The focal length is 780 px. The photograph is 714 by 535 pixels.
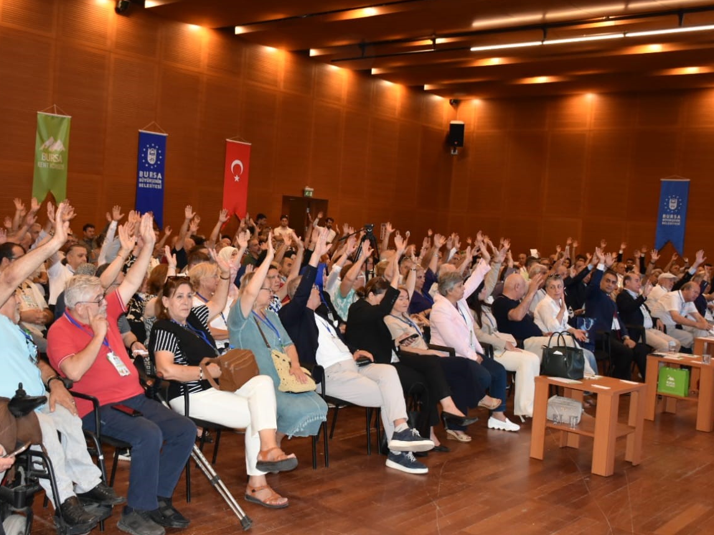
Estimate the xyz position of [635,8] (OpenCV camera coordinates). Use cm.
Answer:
(398, -373, 1137)

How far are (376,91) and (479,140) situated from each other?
136 inches

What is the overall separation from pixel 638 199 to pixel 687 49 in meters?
4.76

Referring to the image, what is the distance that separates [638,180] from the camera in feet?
57.1

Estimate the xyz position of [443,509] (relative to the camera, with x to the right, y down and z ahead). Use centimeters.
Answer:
(46, 131, 428)

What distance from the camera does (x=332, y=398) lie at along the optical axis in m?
5.04

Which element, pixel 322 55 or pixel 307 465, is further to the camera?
pixel 322 55

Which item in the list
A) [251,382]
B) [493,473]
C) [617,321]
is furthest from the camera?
[617,321]

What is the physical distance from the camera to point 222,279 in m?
4.71

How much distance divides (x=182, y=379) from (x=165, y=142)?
31.5 feet

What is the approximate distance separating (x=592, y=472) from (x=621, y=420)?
5.29ft

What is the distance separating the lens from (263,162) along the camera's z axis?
14.7 meters

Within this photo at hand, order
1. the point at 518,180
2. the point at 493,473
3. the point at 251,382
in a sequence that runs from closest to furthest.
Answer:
the point at 251,382, the point at 493,473, the point at 518,180

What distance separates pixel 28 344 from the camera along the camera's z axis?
10.8 feet

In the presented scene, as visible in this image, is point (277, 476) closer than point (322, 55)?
Yes

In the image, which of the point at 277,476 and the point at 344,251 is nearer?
the point at 277,476

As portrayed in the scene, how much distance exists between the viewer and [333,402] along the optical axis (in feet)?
16.6

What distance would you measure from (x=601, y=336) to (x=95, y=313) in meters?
5.80

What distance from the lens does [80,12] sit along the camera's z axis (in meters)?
11.5

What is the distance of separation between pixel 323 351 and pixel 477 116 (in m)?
15.3

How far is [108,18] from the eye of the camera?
1188 cm

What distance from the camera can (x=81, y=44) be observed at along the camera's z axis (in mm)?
11544

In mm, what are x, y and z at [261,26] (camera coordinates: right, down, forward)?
(-1642, -4132, 13115)
